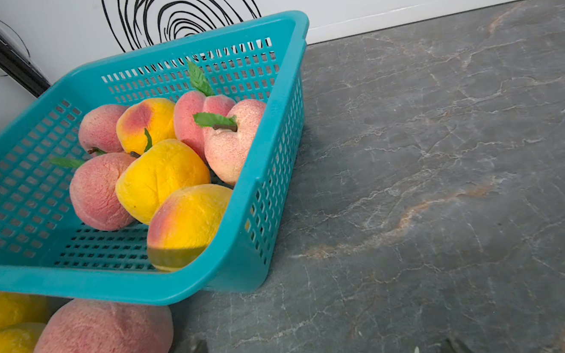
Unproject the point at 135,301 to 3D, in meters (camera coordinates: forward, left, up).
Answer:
(0.149, 0.066, -0.053)

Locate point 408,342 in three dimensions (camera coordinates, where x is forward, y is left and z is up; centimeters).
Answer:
(17.9, -8.1, -9.8)

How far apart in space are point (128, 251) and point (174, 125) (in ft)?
0.431

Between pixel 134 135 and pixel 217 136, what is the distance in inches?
5.03

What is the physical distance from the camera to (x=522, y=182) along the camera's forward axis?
20.0 centimetres

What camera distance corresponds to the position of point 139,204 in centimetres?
27.1

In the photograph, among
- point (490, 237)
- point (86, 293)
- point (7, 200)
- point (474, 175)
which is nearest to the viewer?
point (86, 293)

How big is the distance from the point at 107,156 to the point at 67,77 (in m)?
0.172

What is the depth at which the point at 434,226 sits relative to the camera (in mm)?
212

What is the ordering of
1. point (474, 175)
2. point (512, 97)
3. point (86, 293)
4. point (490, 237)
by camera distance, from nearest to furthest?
1. point (86, 293)
2. point (490, 237)
3. point (474, 175)
4. point (512, 97)

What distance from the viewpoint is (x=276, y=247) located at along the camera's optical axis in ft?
0.855

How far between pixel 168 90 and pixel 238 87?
0.101 m

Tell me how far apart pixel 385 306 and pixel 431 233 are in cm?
6.2

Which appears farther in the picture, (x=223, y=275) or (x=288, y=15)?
(x=288, y=15)

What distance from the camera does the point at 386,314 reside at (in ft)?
0.636

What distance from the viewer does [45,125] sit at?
0.398 meters

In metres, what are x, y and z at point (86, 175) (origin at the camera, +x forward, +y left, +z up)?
(0.317, 0.190, 0.002)

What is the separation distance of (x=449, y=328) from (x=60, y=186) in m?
0.445

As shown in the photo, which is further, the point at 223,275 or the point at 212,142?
the point at 212,142

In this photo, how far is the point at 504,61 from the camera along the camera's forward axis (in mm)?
273

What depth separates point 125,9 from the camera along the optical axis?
21.96 inches

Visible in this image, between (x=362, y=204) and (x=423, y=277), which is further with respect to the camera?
(x=362, y=204)

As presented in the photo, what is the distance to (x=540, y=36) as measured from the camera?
0.892ft
